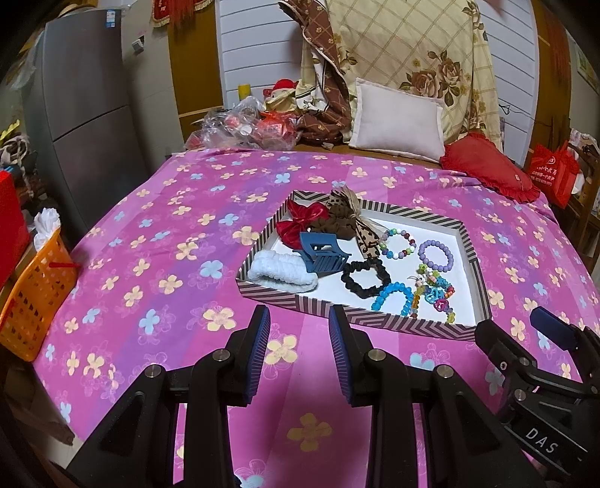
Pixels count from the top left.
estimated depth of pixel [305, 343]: 247 mm
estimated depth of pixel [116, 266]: 345 mm
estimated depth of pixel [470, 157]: 618 mm
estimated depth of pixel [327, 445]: 160 mm
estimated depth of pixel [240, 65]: 879 mm
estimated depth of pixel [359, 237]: 350 mm
